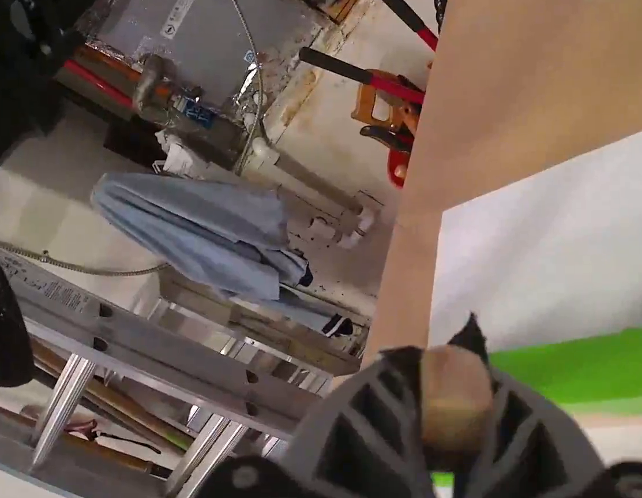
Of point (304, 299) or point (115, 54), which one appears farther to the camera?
point (115, 54)

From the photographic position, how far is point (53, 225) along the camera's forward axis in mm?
1433

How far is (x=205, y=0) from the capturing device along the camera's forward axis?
1336mm

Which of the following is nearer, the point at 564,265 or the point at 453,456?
the point at 453,456

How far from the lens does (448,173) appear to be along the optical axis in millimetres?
324

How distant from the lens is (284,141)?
4.395 feet

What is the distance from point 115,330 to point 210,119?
0.608 metres

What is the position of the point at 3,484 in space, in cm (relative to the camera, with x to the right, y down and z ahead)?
(-94.8, 69.0, 167.3)

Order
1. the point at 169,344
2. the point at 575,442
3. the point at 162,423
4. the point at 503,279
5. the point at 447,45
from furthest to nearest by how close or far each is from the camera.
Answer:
the point at 162,423, the point at 169,344, the point at 447,45, the point at 503,279, the point at 575,442

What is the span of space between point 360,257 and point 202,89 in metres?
0.587

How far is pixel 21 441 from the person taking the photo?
1191 mm

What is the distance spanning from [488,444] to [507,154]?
22.2cm

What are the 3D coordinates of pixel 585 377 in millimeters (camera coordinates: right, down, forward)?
(78, 39, 158)

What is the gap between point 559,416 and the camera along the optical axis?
0.094 metres

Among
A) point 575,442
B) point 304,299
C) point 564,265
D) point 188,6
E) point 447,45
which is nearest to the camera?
point 575,442

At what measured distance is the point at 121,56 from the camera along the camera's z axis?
1363mm

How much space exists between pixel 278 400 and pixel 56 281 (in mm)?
487

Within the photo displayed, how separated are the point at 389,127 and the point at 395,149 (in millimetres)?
52

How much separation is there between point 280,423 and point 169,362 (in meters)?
0.247

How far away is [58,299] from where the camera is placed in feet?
3.492

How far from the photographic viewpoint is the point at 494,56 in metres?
0.332

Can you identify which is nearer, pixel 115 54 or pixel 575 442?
pixel 575 442

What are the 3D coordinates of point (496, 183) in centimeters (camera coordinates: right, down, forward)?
(9.0, -3.4, 28.3)
